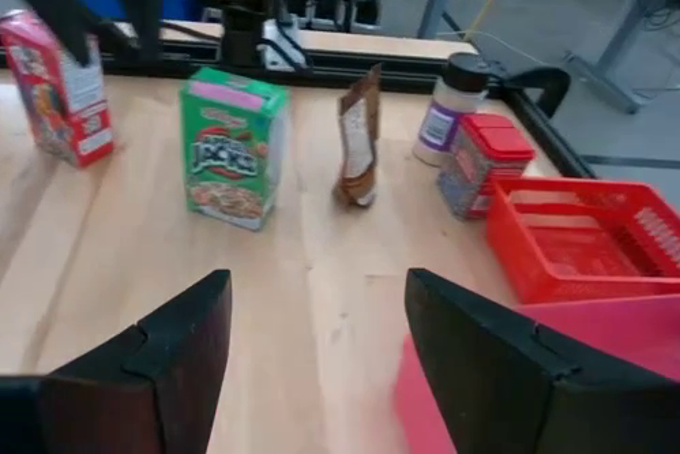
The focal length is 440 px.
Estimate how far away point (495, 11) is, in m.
3.34
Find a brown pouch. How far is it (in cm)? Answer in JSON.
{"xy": [357, 138], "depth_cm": 37.1}
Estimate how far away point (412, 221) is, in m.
0.42
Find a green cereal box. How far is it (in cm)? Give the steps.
Pixel: (233, 147)
Opposite edges: (183, 141), (283, 157)
Size in pixels = √((283 - 183)² + (157 - 141)²) = 101 px
Physical size ≈ 8.0 cm
Distance = focal length · physical size / size in pixels = 440 · 8.0 / 101 = 34.9 cm
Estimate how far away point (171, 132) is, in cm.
48.3
